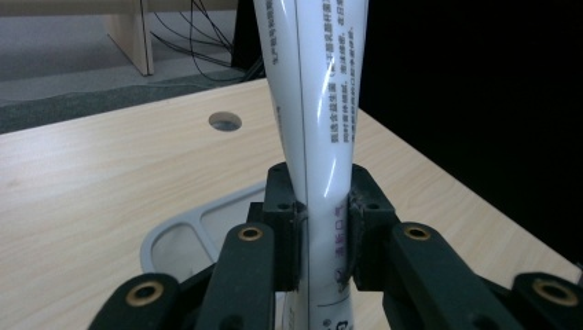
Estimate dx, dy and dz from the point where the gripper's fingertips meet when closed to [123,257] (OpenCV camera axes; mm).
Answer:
(-165, 78, 160)

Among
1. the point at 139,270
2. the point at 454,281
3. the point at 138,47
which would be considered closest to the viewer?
the point at 454,281

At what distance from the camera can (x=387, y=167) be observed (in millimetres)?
460

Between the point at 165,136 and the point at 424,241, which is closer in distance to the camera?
the point at 424,241

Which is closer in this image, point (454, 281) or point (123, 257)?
point (454, 281)

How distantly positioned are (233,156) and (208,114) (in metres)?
0.10

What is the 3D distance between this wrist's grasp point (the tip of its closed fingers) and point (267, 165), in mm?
294

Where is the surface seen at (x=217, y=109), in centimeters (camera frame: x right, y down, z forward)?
(-11.6, -8.8, 47.1)

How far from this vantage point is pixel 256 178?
383 mm

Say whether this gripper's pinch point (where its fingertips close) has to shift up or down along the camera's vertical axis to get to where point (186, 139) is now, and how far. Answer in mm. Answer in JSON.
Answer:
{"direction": "up", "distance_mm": 42}

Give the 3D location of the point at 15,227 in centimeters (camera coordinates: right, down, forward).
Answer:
(-25.3, 5.7, 27.1)

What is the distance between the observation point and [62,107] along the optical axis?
4.226ft

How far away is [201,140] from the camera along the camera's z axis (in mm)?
411

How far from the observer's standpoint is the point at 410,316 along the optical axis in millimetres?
66

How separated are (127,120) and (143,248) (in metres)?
0.30

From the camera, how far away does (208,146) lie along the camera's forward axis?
0.41 meters

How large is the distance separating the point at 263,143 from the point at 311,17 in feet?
1.18

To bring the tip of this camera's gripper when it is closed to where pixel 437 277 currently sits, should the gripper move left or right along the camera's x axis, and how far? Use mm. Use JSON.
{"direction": "right", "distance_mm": 18}

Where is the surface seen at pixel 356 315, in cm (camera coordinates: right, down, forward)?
(6.3, 14.5, 28.6)

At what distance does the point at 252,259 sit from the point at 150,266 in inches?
5.10

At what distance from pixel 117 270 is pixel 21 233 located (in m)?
0.10

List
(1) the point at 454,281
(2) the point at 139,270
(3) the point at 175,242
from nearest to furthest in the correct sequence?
(1) the point at 454,281, (3) the point at 175,242, (2) the point at 139,270

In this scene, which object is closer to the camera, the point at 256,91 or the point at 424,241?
the point at 424,241

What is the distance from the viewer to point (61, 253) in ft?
0.87

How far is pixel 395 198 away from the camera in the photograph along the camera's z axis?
41.2 cm

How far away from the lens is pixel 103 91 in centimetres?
143.8

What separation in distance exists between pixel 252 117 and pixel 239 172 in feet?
0.41
